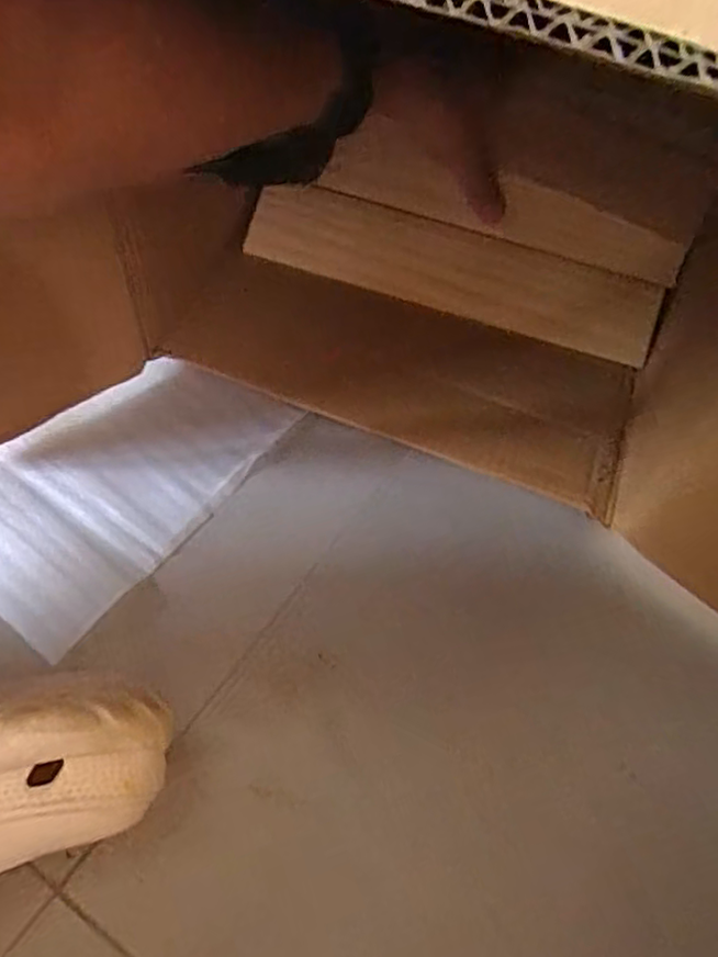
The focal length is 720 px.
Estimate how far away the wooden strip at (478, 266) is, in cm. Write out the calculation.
Edge pixels: (255, 213), (655, 330)
Real size: about 30.1 cm
Size in the image = sqrt((655 - 255)^2 + (330 - 213)^2) = 417 px
Depth = focal length * real size / size in the image = 720 * 30.1 / 417 = 52.0 cm
